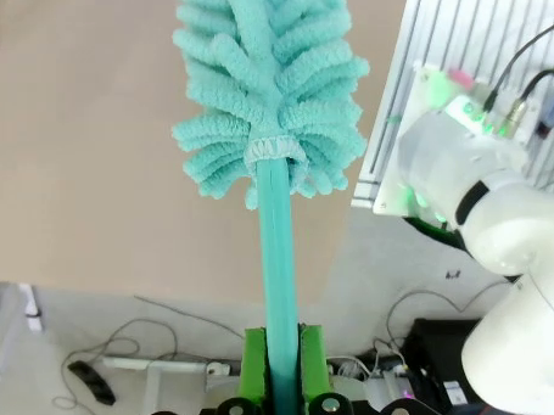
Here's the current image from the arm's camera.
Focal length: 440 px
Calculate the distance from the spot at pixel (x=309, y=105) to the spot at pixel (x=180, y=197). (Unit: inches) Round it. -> 15 in
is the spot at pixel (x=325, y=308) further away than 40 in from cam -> Yes
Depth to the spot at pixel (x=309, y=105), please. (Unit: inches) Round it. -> 5 in
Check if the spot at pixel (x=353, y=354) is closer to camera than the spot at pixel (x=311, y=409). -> No
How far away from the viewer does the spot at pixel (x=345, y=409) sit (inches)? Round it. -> 4 in
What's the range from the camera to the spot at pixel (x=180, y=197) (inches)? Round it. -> 19 in
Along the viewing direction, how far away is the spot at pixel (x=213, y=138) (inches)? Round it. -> 5 in
